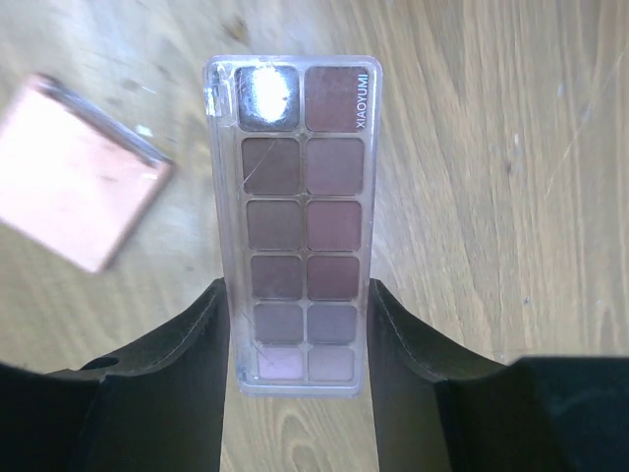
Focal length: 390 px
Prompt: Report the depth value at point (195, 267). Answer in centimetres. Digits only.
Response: 20.4

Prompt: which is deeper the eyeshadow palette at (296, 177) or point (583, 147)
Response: point (583, 147)

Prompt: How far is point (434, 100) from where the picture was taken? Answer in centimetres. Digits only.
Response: 19.6

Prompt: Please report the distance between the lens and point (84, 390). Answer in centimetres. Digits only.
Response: 4.6

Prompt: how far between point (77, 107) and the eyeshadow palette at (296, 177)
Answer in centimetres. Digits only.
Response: 11.7

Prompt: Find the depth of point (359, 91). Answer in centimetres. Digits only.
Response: 11.4

